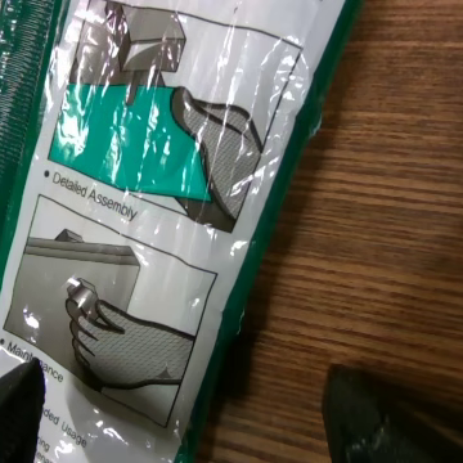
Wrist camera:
**I need to center on the green packet located at [131, 107]. Shift left or right?**
left

**how far up or down should you move the gripper, in its own frame, to line up on the green packet located at [131, 107] in meters?**
up 0.058

**Along the line the hand is pointing, how far ahead of the fingertips does the green packet located at [131, 107] lie in meters? Just the number.**
0.023

